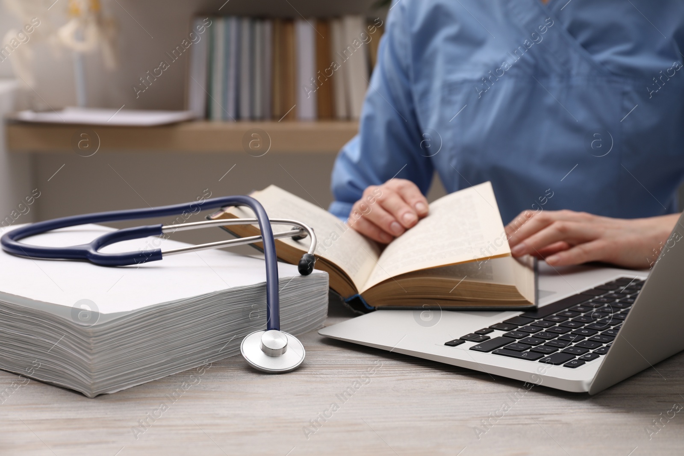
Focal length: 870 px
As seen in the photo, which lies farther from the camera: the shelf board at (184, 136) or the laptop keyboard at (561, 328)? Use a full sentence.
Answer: Comparing the laptop keyboard at (561, 328) and the shelf board at (184, 136), the more distant object is the shelf board.
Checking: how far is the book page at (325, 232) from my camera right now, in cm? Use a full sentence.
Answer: From the viewpoint of this photo, the book page at (325, 232) is 81.6 cm away.
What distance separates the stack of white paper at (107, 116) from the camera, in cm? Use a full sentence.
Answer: The z-distance from the camera to the stack of white paper at (107, 116) is 157.3 cm.
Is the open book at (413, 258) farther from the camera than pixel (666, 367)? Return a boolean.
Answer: true
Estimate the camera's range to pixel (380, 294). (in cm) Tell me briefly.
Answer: Pixel (380, 294) is at a depth of 74.9 cm.
